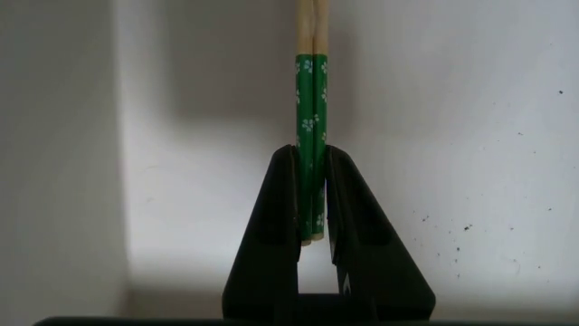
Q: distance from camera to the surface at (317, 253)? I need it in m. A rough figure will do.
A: 0.17 metres.
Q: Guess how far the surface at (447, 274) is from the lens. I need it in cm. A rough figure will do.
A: 20 centimetres.
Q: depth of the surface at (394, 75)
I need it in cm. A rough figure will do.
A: 16 centimetres.
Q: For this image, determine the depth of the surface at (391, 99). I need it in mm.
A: 165 millimetres.
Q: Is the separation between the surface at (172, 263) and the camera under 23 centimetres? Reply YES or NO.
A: YES.
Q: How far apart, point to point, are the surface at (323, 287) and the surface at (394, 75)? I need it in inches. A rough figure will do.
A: 5 inches.
